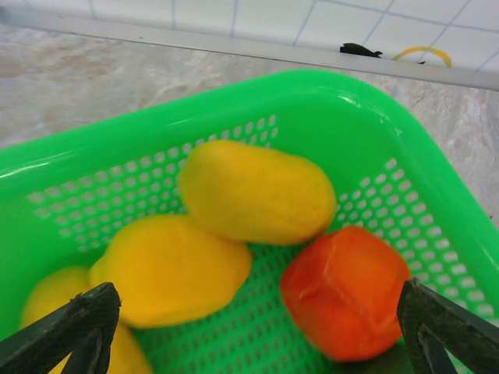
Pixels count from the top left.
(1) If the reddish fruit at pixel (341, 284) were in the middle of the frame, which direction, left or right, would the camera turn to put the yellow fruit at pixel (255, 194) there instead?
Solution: left
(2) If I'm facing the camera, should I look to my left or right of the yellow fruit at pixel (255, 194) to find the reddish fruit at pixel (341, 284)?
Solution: left
